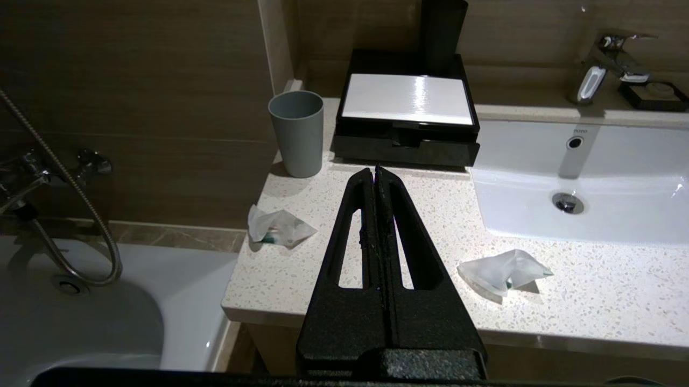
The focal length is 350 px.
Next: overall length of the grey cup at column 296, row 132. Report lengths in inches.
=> I'd put the grey cup at column 296, row 132 at 5.0 inches.
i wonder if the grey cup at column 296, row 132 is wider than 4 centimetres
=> Yes
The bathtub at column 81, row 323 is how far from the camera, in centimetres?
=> 86.8 centimetres from the camera.
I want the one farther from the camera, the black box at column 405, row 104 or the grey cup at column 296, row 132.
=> The black box is further away.
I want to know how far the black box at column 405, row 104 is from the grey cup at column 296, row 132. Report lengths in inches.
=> Roughly 7.7 inches in a straight line.
